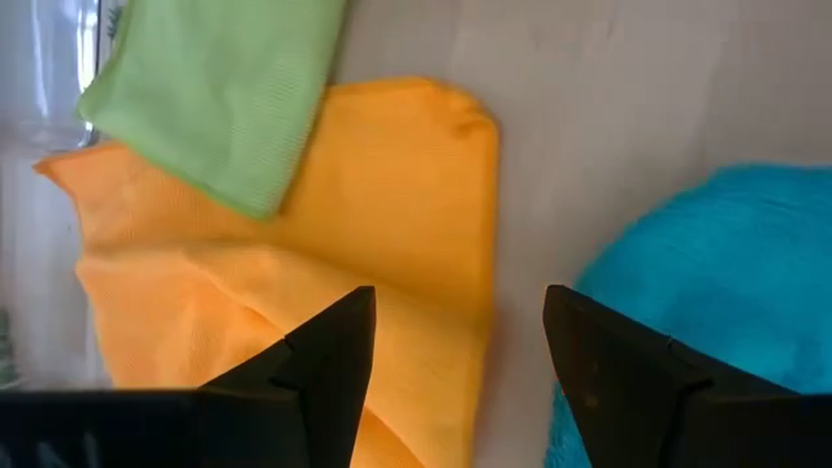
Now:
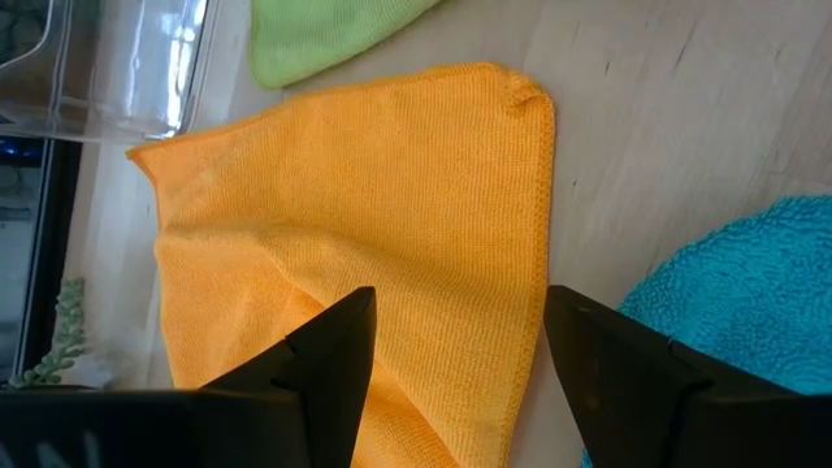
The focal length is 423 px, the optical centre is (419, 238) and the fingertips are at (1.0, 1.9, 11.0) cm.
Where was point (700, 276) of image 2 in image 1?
[646, 252]
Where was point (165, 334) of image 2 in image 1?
[106, 359]
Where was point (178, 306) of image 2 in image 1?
[116, 329]
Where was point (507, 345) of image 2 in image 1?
[460, 353]
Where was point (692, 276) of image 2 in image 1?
[638, 253]
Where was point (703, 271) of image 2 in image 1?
[649, 247]
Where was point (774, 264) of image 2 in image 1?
[715, 235]
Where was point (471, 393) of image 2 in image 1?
[429, 399]
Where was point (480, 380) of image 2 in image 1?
[437, 387]
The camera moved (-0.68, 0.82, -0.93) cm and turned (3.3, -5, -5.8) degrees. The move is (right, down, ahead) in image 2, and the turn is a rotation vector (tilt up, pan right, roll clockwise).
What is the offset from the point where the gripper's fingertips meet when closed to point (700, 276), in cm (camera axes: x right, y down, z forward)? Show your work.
Same point in image 1: (646, 252)
Lens distortion: small
With the camera's turn undone = (646, 252) rotated by (-3.3, 5, 5.8) degrees = (693, 304)
Shift in y = 304 - 276 = 28 px
Pixels from centre = 304 - 238 = 66 px
Depth = (focal length * move down - pixels from centre * move ahead) / shift = (423 * 0.82 - 66 * (-0.93)) / 28 = (346.86 - (-61.38)) / 28 = 408.24 / 28 = 14.6 cm
Right of the camera = (x - centre x) * depth / focal length = (700 - 419) * 14.6 / 423 = 9.7 cm
Down from the camera = (y - centre y) * depth / focal length = (276 - 238) * 14.6 / 423 = 1.3 cm
Offset = (right, down, depth) - fingertips = (9.7, 1.3, 14.6) - (1.0, 1.9, 11.0) = (8.7, -0.6, 3.6) cm
Between the fingers? no
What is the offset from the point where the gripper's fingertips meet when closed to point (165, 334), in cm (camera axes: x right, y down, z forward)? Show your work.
Same point in image 1: (106, 359)
Lens distortion: small, but the shift is too small to rely on once the turn is undone
Estimated depth ~ 28.9 cm
Right of the camera ~ -17.6 cm
Down from the camera ~ 6.7 cm
Offset = (right, down, depth) - fingertips = (-17.6, 6.7, 28.9) - (1.0, 1.9, 11.0) = (-18.6, 4.8, 17.9) cm
Between the fingers? no
